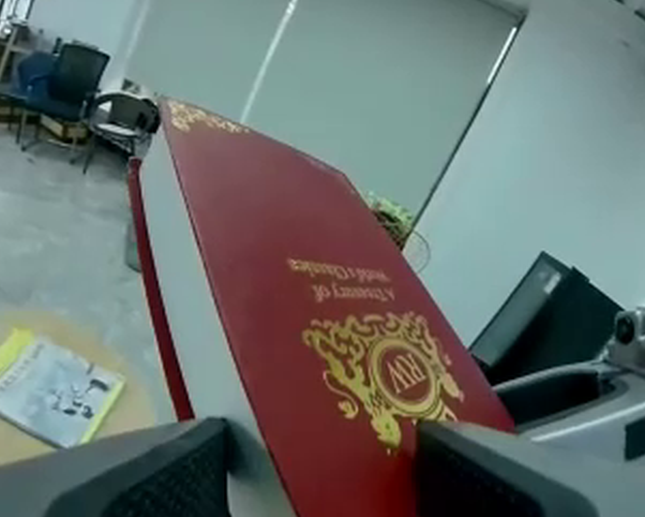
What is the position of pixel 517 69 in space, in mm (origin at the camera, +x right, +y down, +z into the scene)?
(1290, -1271, 1816)

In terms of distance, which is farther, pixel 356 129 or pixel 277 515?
pixel 356 129

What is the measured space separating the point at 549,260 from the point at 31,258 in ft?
8.13

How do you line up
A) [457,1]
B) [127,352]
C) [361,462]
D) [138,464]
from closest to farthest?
1. [138,464]
2. [361,462]
3. [127,352]
4. [457,1]

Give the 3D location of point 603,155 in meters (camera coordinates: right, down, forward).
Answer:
(1.834, -0.696, 1.697)

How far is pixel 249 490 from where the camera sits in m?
0.08

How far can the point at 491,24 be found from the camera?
1978mm

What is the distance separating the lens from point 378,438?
10.4cm

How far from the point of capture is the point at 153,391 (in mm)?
1030

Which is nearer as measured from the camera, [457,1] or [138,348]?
[138,348]

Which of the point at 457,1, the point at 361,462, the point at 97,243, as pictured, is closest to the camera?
the point at 361,462

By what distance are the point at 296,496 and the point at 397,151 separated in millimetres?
2542

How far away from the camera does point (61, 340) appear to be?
54.9 cm

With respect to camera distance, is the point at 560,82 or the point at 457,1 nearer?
the point at 560,82

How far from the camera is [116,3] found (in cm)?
255.7

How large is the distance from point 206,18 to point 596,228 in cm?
355.1

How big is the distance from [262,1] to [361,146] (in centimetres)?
157.6

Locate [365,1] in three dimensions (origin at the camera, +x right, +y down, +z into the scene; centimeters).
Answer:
(33.1, -202.7, 218.2)

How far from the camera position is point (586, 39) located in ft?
5.29

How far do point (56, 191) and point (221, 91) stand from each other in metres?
1.60

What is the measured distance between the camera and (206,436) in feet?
0.24

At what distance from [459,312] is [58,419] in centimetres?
227.3

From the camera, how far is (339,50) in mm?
2327
